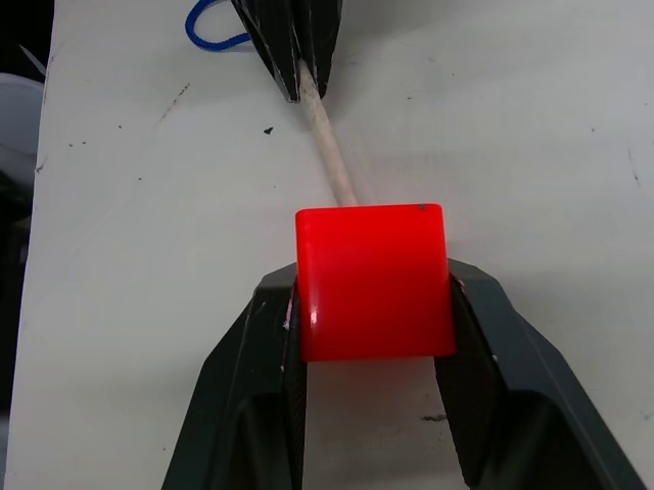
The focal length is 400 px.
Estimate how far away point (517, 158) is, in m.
0.106
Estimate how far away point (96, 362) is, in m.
0.098
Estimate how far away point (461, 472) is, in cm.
7.4
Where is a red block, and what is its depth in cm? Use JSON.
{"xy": [374, 283], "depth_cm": 7.5}
